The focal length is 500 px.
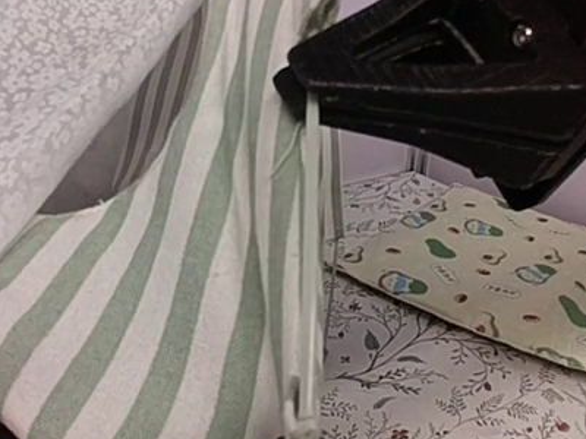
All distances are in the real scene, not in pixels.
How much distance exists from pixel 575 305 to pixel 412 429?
254mm

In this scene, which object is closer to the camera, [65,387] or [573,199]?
[65,387]

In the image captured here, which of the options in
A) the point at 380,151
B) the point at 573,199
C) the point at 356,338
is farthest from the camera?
the point at 380,151

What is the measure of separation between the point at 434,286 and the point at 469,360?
0.370 ft

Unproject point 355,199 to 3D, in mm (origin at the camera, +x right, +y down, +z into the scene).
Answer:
(100, -32, 798)

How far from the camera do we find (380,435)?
364 millimetres

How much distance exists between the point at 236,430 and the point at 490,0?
0.128 meters

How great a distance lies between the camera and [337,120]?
0.396ft

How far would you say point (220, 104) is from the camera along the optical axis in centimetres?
14.3

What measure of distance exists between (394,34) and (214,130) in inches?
2.24

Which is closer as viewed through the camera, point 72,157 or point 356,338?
point 72,157

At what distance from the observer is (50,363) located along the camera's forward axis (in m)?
0.103

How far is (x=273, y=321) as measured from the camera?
0.101 meters

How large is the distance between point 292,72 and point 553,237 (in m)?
0.639

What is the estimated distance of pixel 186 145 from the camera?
138 millimetres

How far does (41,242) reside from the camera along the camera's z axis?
0.401 ft

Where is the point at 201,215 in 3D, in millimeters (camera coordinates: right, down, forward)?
(-23, -1, 126)

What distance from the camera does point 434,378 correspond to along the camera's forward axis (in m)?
0.423

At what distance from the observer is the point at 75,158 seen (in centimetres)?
14.1

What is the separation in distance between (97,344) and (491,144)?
0.113 meters

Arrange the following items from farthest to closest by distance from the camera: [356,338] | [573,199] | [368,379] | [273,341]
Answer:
[573,199]
[356,338]
[368,379]
[273,341]

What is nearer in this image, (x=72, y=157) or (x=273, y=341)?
(x=273, y=341)

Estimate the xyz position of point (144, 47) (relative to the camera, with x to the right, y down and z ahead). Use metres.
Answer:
(-0.053, -0.061, 0.165)
